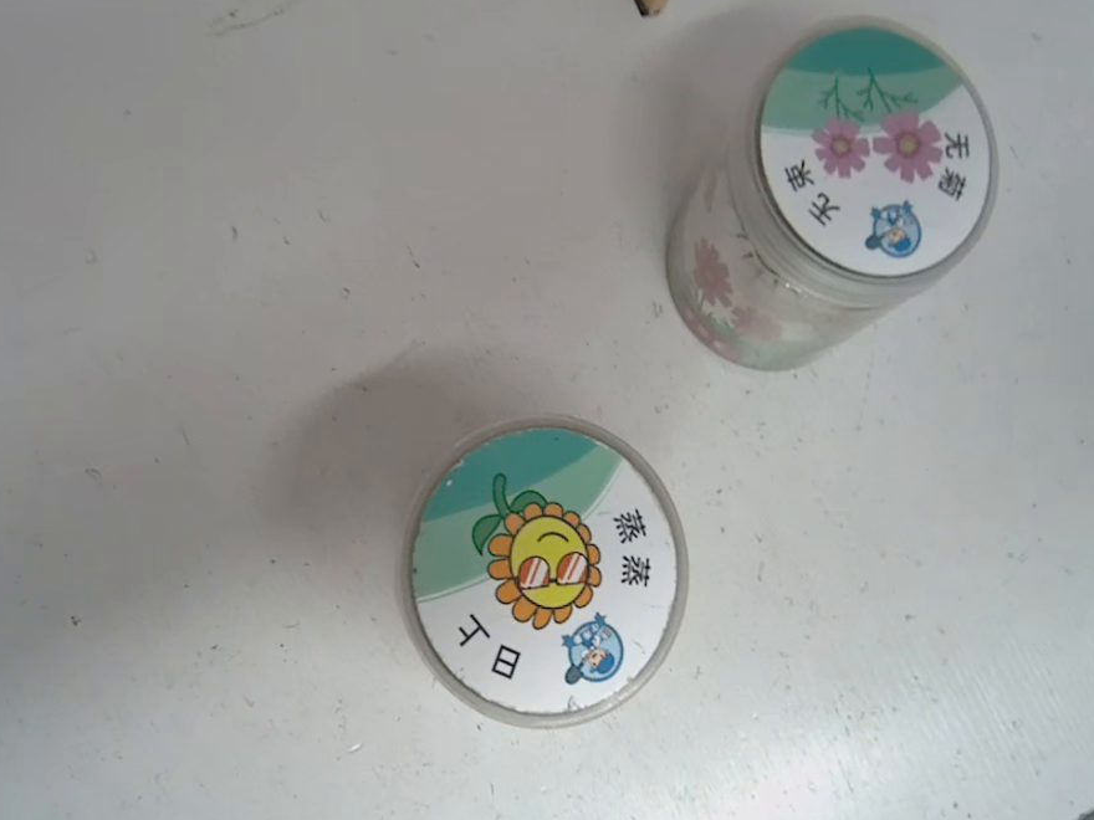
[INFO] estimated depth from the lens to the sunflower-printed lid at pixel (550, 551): 23.9 cm
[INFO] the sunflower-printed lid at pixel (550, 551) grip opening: 7.8 cm
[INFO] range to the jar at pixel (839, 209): 25.1 cm
